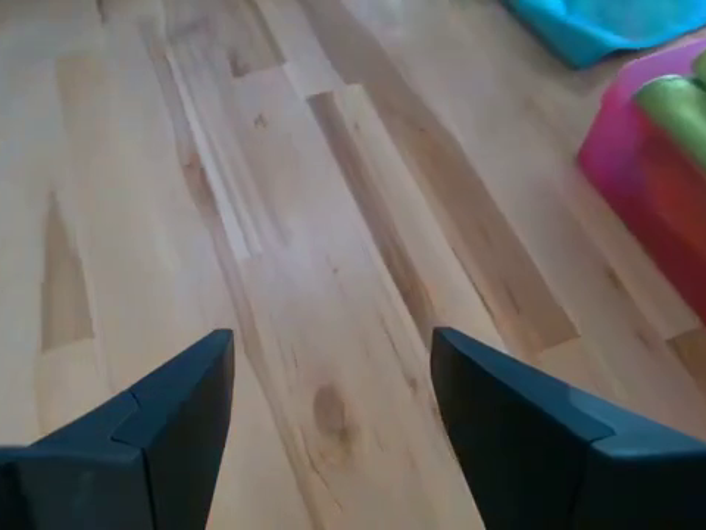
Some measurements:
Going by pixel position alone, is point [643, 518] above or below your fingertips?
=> Below
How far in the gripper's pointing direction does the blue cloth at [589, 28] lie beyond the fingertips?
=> Approximately 30.1 cm
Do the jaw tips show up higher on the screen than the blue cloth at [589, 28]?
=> No
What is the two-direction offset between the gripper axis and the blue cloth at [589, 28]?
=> 21.4 cm to the right / 9.9 cm up
